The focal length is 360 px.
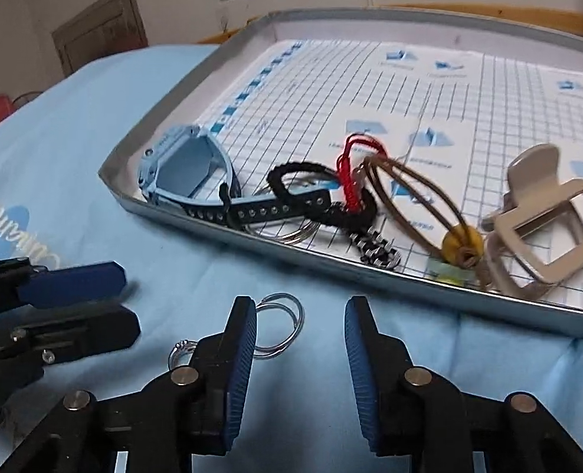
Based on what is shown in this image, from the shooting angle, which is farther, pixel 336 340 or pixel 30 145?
pixel 30 145

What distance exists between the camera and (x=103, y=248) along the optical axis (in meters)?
0.222

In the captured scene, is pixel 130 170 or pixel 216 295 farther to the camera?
pixel 130 170

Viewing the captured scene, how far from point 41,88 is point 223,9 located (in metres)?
1.654

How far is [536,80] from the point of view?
22.2 cm

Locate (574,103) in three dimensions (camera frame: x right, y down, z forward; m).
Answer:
(0.213, -0.096, 0.197)

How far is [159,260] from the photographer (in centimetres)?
20.8

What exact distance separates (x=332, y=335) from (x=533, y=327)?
0.287 feet

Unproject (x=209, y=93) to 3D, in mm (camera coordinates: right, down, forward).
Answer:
(-70, -121, 288)

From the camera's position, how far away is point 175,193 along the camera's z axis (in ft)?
0.663

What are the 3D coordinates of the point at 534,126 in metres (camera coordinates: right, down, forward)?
(0.161, -0.070, 0.192)

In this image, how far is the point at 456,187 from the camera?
177 millimetres

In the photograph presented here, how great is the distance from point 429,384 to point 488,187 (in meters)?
0.135

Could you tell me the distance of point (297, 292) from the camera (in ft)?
0.576

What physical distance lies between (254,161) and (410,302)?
0.428ft

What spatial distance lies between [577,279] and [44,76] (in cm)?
274.0

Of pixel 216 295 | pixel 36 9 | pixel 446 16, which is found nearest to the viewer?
pixel 216 295

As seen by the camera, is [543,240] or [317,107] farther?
[317,107]

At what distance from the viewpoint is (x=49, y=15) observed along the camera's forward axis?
1.548 metres

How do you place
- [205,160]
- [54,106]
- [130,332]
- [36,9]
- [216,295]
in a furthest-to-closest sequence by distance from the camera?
1. [36,9]
2. [54,106]
3. [205,160]
4. [216,295]
5. [130,332]

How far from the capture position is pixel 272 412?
0.437 feet

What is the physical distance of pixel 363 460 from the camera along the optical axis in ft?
0.359

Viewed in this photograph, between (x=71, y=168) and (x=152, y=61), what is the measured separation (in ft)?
0.493
